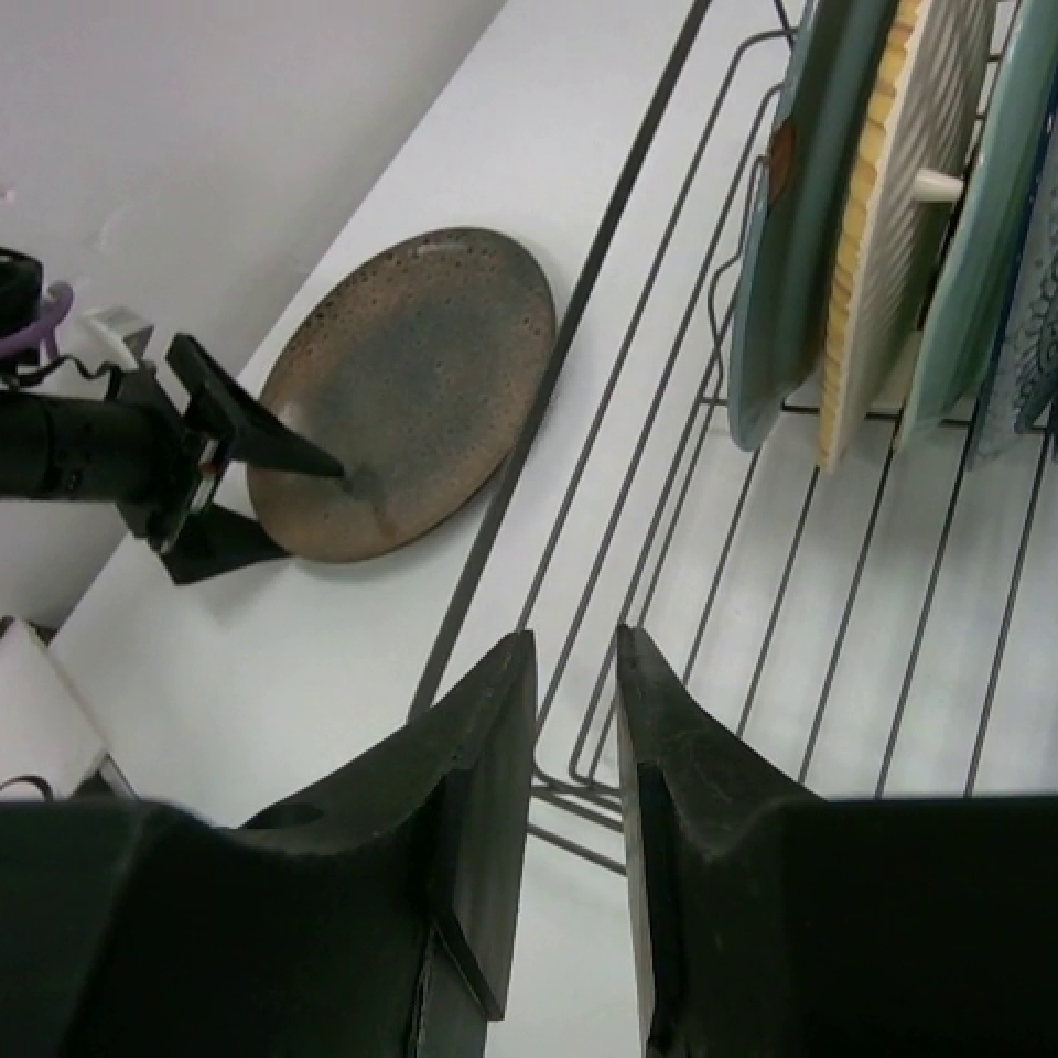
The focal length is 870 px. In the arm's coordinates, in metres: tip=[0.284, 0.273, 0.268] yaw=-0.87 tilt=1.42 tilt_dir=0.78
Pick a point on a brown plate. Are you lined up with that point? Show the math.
Brown plate: at (408, 375)
Spot straight below the gripper: (874, 858)
Error right in the image ≈ -0.242 m
Error up in the image ≈ 0.312 m
Image right, in the arm's axes = (cos(yaw), sin(yaw)) = (cos(-0.87), sin(-0.87)) = (0.645, -0.764)
Image up, in the arm's axes = (-sin(yaw), cos(yaw)) = (0.764, 0.645)
Move = error right × image right + error up × image up = -0.242 × (0.645, -0.764) + 0.312 × (0.764, 0.645) = (0.082, 0.386) m
New position = tip + move = (0.284, 0.273) + (0.082, 0.386) = (0.366, 0.659) m
Distance to move = √(0.082² + 0.386²) = 0.395 m
Lined up (within 0.02 m)? 0.395 ≥ 0.02, so no
